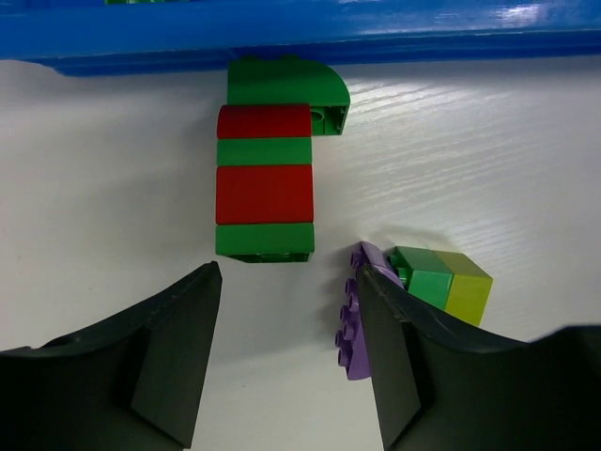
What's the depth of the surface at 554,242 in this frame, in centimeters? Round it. 20
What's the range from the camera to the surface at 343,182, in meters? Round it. 0.19
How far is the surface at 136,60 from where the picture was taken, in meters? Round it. 0.15
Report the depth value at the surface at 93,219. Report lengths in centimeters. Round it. 19
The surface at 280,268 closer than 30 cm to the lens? Yes.
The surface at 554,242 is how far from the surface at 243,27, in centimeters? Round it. 19
